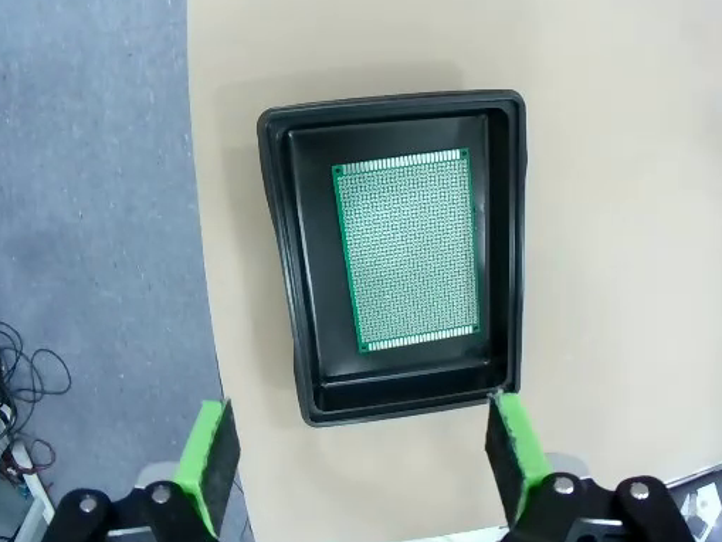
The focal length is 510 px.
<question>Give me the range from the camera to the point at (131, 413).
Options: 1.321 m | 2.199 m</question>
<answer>1.321 m</answer>
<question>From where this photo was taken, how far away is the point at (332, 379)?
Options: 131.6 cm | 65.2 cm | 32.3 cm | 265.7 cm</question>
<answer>32.3 cm</answer>
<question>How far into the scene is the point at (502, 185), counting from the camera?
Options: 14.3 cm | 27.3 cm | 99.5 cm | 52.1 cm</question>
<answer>27.3 cm</answer>
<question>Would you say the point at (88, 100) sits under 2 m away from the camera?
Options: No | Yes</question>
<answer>Yes</answer>
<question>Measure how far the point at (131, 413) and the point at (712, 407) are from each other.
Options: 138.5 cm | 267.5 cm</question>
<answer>138.5 cm</answer>
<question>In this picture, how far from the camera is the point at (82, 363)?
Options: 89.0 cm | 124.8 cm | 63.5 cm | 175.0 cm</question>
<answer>124.8 cm</answer>
